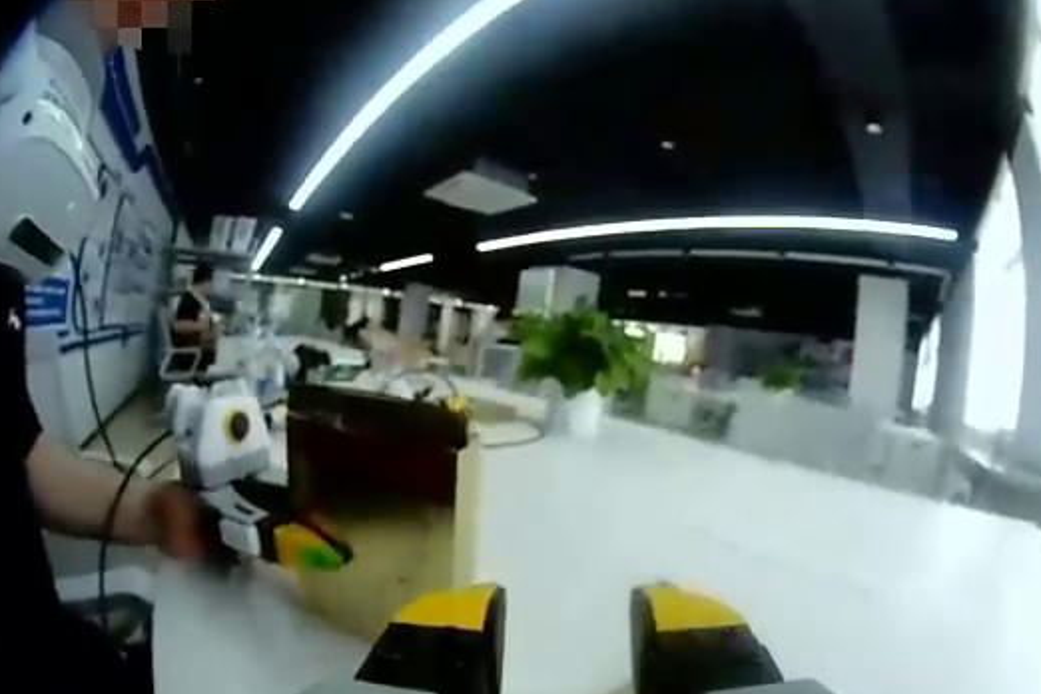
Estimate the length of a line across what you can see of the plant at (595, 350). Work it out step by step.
Actual span ≈ 31.2 cm
Endpoints: (521, 355), (648, 347)
Span in pixels = √((648 − 521)² + (355 − 347)²) = 127 px
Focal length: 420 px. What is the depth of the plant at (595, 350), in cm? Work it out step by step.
Distance = focal length × actual span ÷ span in pixels = 420 × 31.2 ÷ 127 = 103.2 cm
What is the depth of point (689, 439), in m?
1.166
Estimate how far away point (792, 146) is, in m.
2.457
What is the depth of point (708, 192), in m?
3.555
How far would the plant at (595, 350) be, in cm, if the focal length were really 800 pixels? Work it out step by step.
Distance = focal length × actual span ÷ span in pixels = 800 × 31.2 ÷ 127 = 196.5 cm
